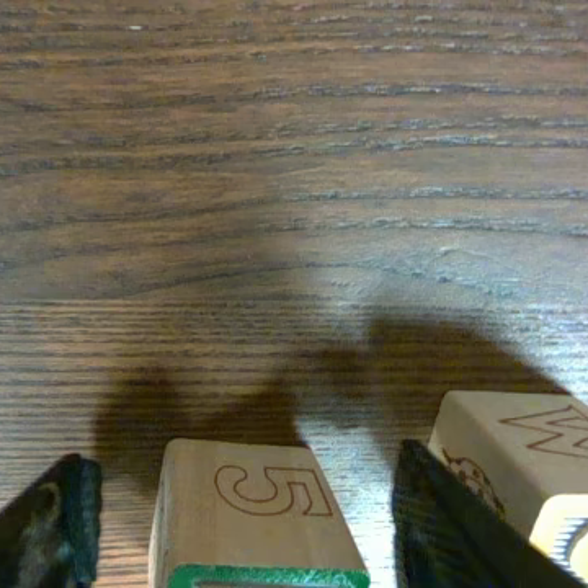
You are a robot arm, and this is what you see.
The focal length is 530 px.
Lining my fingers up with the green-framed cube at (252, 500) takes a sideways move of 0.2 inches to the right.
The estimated depth of the green-framed cube at (252, 500) from the camera is 3.3 inches.
